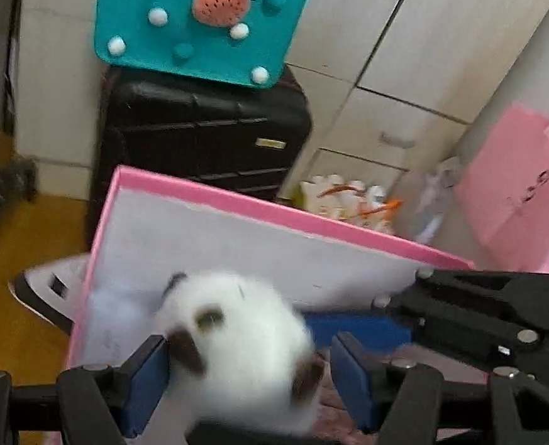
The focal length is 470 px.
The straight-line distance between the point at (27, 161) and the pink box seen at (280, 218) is 98.3 centimetres.
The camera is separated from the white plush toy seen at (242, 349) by 14.1 centimetres.
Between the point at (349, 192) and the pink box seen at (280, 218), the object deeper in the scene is the point at (349, 192).
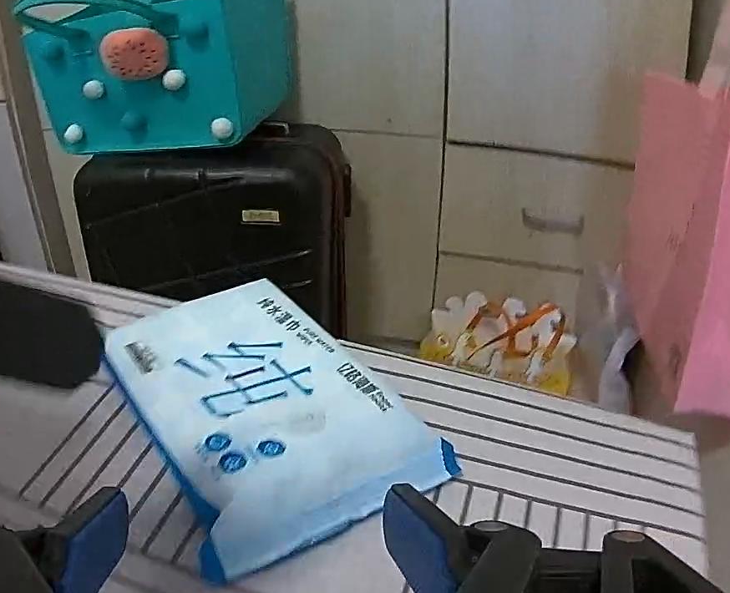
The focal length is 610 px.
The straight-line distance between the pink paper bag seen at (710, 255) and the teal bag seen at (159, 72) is 64.6 centimetres.
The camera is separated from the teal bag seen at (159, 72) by 71.9 centimetres.
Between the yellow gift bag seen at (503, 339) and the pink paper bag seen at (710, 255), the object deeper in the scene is the yellow gift bag.
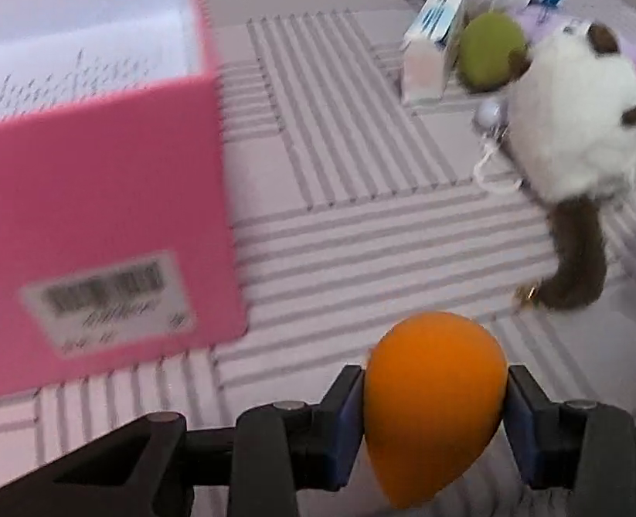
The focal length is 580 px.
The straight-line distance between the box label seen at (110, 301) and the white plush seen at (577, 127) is 19.7 centimetres.
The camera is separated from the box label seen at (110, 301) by 17.2 centimetres.
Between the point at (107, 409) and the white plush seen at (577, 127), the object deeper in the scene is the white plush seen at (577, 127).
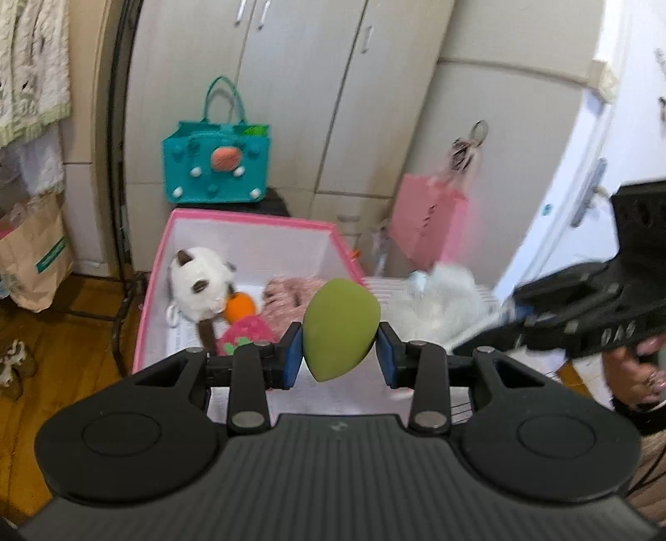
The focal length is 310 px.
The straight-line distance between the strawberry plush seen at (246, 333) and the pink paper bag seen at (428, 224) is 79.7 centimetres.
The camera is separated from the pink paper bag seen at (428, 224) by 96.8 centimetres.
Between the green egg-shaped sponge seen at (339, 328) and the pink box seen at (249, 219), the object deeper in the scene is the pink box.
